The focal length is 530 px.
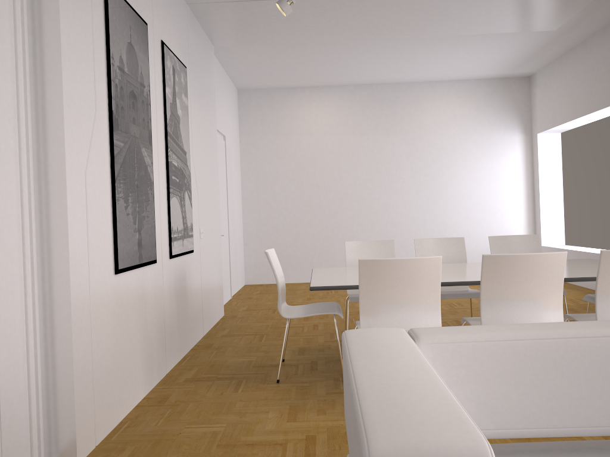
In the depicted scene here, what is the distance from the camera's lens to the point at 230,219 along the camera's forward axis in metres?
8.25

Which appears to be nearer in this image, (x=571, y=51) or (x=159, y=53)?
(x=159, y=53)

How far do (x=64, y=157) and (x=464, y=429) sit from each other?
237cm

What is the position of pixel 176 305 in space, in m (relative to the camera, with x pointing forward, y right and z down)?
(4.42, -1.08, 0.74)

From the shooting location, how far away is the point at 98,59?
9.94 ft

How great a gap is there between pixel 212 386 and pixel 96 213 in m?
1.56

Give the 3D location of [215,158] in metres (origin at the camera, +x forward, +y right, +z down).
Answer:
(6.35, -1.08, -0.71)

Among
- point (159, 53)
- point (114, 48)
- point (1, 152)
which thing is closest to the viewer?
point (1, 152)

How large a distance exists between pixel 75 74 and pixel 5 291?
1151mm

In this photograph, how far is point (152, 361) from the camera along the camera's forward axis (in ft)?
12.4

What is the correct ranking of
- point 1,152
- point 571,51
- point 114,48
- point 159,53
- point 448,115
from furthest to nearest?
point 448,115 > point 571,51 > point 159,53 > point 114,48 > point 1,152

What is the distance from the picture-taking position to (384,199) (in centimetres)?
940

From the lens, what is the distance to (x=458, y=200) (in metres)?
9.36

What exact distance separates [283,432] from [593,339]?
196 cm

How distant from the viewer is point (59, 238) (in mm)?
2589

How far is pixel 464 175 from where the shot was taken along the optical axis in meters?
9.36

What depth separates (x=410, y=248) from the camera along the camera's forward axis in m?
9.39

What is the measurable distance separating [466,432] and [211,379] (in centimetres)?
338

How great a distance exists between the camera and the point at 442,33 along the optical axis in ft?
20.9

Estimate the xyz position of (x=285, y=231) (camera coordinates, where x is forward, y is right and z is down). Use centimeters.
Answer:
(945, -36, 25)

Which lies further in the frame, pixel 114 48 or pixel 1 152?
pixel 114 48

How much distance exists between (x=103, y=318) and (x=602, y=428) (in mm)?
2494

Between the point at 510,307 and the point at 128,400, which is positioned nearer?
the point at 510,307
